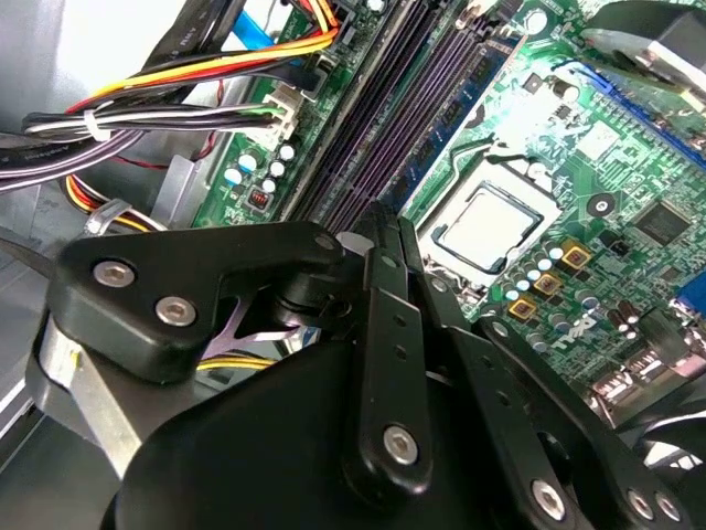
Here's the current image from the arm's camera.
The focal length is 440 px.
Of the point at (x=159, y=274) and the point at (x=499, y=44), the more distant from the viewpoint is the point at (x=499, y=44).
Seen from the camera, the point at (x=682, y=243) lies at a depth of 8 inches.
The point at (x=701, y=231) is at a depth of 8 inches.
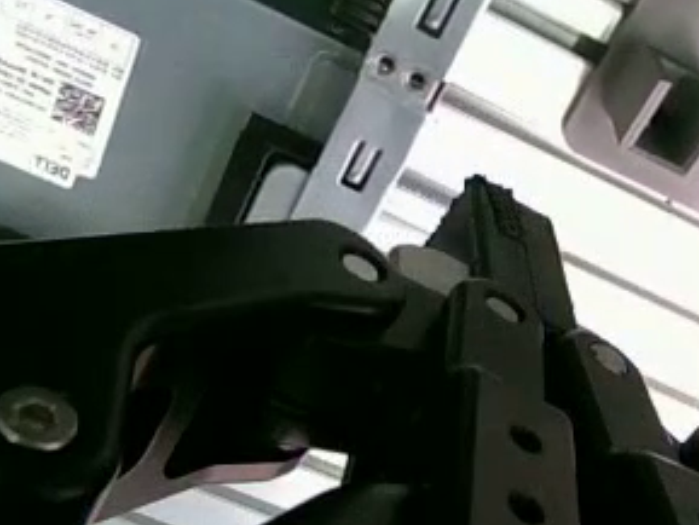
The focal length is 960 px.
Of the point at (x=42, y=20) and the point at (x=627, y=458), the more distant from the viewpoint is the point at (x=42, y=20).
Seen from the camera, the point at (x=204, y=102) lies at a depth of 9 inches.
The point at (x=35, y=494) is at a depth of 3 inches.
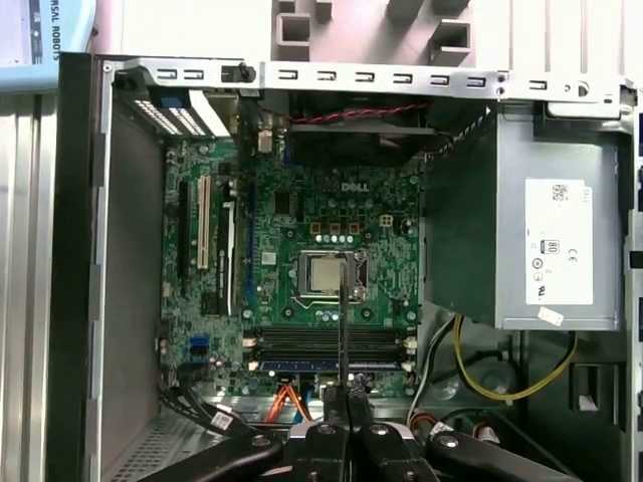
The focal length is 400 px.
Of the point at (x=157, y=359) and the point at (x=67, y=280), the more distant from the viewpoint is the point at (x=157, y=359).
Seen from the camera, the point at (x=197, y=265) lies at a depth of 15 inches.
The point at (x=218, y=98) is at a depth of 11 inches.
